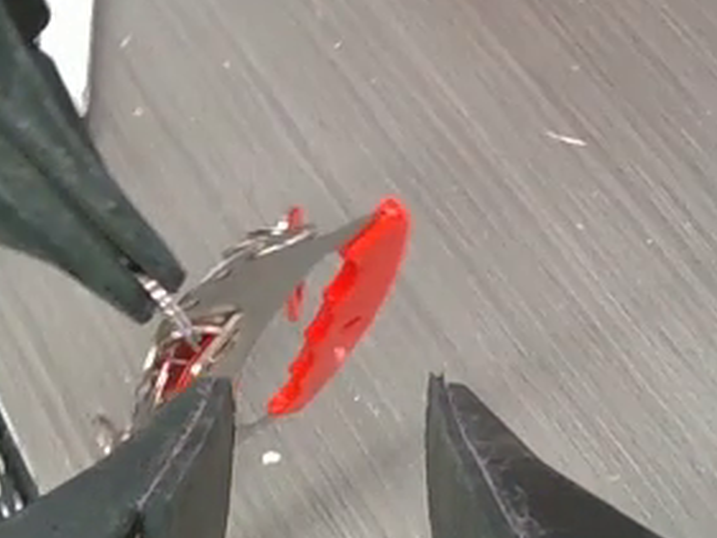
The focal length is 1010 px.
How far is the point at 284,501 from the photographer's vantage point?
0.528 meters

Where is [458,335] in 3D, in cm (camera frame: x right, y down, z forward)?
(5.6, 3.8, 57.2)

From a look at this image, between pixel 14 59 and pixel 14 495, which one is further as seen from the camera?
pixel 14 495

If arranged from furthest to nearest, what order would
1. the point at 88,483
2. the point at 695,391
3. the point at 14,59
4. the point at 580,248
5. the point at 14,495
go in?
1. the point at 580,248
2. the point at 695,391
3. the point at 14,495
4. the point at 14,59
5. the point at 88,483

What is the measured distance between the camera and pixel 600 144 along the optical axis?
2.062 ft

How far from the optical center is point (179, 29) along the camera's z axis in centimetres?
65.7

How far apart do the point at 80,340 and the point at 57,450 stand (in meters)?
0.064

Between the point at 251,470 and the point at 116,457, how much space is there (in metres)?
0.437

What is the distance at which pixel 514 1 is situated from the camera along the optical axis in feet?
2.211

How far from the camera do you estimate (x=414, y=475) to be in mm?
537

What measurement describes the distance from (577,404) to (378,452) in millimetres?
114

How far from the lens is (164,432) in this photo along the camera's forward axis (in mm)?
117

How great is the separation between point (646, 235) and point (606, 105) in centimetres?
9.3

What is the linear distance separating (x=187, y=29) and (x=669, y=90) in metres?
0.315

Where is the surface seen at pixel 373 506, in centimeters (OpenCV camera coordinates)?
(0.8, 12.6, 52.9)

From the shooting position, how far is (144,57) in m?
0.647

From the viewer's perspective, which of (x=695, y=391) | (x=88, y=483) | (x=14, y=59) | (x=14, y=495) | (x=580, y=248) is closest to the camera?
(x=88, y=483)

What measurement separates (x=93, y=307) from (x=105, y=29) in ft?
0.650

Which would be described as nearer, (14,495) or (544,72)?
(14,495)

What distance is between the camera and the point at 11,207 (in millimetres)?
198

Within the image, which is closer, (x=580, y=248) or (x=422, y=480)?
(x=422, y=480)

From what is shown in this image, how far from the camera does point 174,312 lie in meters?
0.214

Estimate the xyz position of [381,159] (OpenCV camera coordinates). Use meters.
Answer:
(0.014, -0.067, 0.619)
